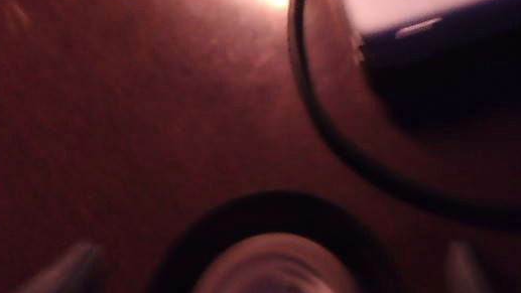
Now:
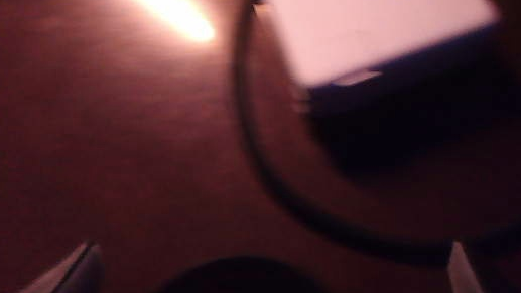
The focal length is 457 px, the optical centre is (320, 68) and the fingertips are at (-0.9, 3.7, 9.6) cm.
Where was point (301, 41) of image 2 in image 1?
out of view
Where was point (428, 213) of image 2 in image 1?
[491, 174]
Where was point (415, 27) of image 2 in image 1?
out of view
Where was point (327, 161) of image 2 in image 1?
[384, 113]
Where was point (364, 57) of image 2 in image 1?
[426, 6]
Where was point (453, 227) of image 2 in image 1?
[519, 190]
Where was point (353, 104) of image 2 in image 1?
[414, 56]
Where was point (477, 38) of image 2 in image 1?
out of view
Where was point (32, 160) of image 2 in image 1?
[106, 93]
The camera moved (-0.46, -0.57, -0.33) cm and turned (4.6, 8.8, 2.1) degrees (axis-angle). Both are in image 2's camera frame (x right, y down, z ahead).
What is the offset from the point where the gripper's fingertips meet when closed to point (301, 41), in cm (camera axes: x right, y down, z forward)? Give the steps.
Same point in image 1: out of view, so can't triangulate
Estimated depth ≈ 16.5 cm
Right of the camera = (x − centre x) × depth / focal length = (301 − 320) × 16.5 / 457 = -0.7 cm
Down from the camera = (y − centre y) × depth / focal length = (41 − 68) × 16.5 / 457 = -1.0 cm
From the fingertips = (right, down, depth) − fingertips = (-0.7, -1.0, 16.5) − (-0.9, 3.7, 9.6) = (0.2, -4.7, 6.9) cm
If I closed now, would that point be between the fingertips? no
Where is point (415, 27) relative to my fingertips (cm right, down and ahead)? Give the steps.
Same point in image 1: out of view, so can't triangulate
Estimated depth ≈ 16.7 cm
Right of the camera = (x − centre x) × depth / focal length = (415 − 320) × 16.7 / 457 = 3.5 cm
Down from the camera = (y − centre y) × depth / focal length = (27 − 68) × 16.7 / 457 = -1.5 cm
From the fingertips = (right, down, depth) − fingertips = (3.5, -1.5, 16.7) − (-0.9, 3.7, 9.6) = (4.4, -5.2, 7.1) cm
If I closed now, would that point be between the fingertips? no
